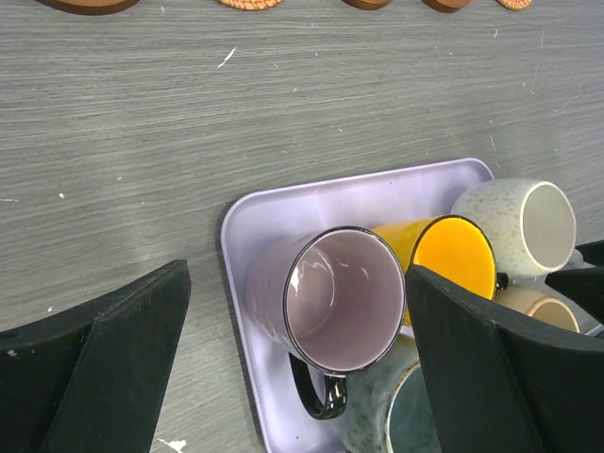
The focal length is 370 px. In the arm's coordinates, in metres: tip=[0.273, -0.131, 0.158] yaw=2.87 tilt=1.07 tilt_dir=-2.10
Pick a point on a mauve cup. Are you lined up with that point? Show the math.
Mauve cup: pixel (326, 292)
Where the gripper would land, going straight down: (215, 272)
Offset right in the image ≈ 0.088 m
Offset up in the image ≈ -0.015 m
Image right, in the arm's axes = (cos(yaw), sin(yaw)) = (cos(2.87), sin(2.87)) = (-0.963, 0.268)
Image up, in the arm's axes = (-sin(yaw), cos(yaw)) = (-0.268, -0.963)
Move = offset right × image right + offset up × image up = 0.088 × (-0.963, 0.268) + (-0.015) × (-0.268, -0.963) = (-0.081, 0.038) m
New position = tip + move = (0.273, -0.131) + (-0.081, 0.038) = (0.192, -0.093) m
Length of the move = √((-0.081)² + 0.038²) = 0.089 m
Lined up (within 0.02 m)? 0.089 ≥ 0.02, so no
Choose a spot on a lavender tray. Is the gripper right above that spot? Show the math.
Lavender tray: pixel (416, 192)
Where the gripper would land, going straight down: (215, 272)
Offset right in the image ≈ 0.193 m
Offset up in the image ≈ 0.081 m
Image right, in the arm's axes = (cos(yaw), sin(yaw)) = (cos(2.87), sin(2.87)) = (-0.963, 0.268)
Image up, in the arm's axes = (-sin(yaw), cos(yaw)) = (-0.268, -0.963)
Move = offset right × image right + offset up × image up = 0.193 × (-0.963, 0.268) + 0.081 × (-0.268, -0.963) = (-0.208, -0.026) m
New position = tip + move = (0.273, -0.131) + (-0.208, -0.026) = (0.065, -0.157) m
Length of the move = √((-0.208)² + (-0.026)²) = 0.210 m
Lined up (within 0.02 m)? 0.210 ≥ 0.02, so no
